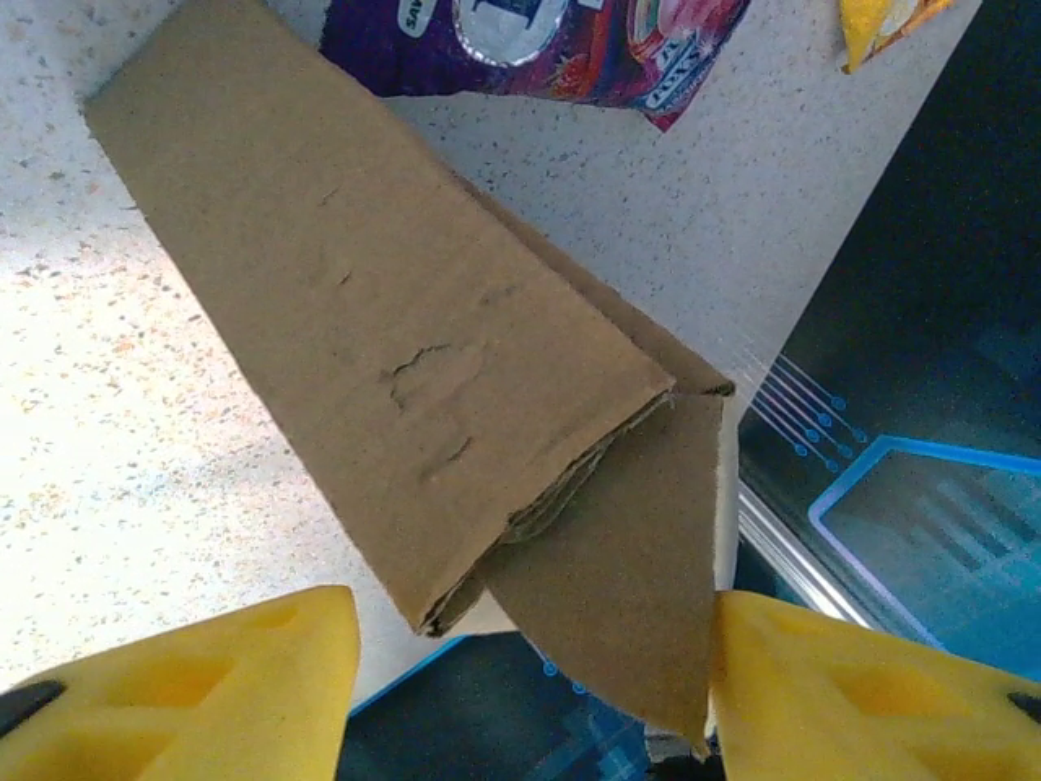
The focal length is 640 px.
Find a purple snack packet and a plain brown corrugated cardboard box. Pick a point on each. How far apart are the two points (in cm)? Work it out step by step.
Purple snack packet: at (641, 56), depth ≈ 22.0 cm
Plain brown corrugated cardboard box: at (505, 431), depth ≈ 9.4 cm
Gap across the image ≈ 13.1 cm
Depth gap = 22.0 - 9.4 = 12.6 cm
Total distance = √(gap across the image² + depth gap²) = √(13.1² + 12.6²) = 18.2 cm
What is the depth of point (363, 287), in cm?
11.0
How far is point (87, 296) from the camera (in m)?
0.195
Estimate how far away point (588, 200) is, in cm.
31.4
